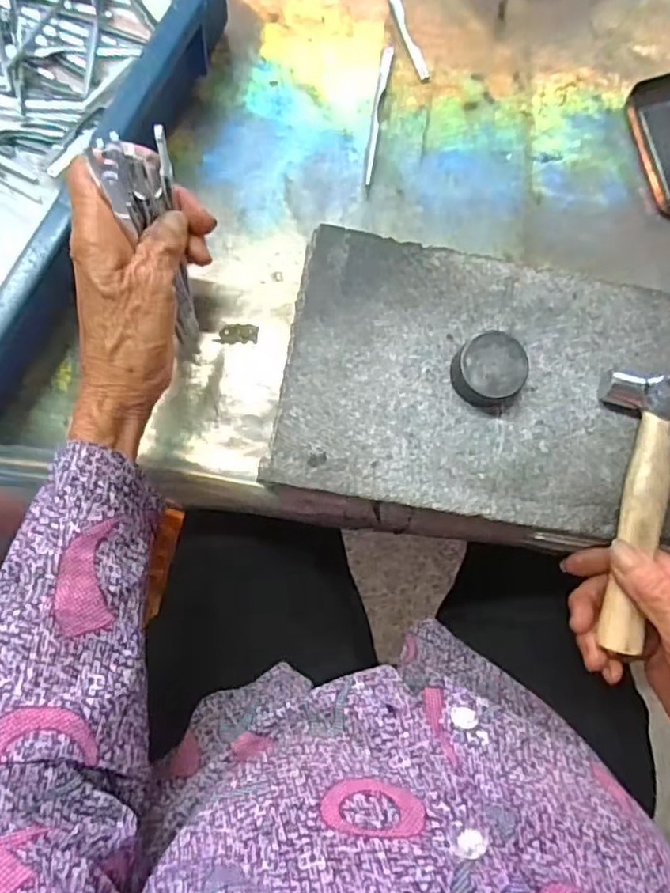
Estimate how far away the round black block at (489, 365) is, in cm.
34.1
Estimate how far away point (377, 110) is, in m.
0.42
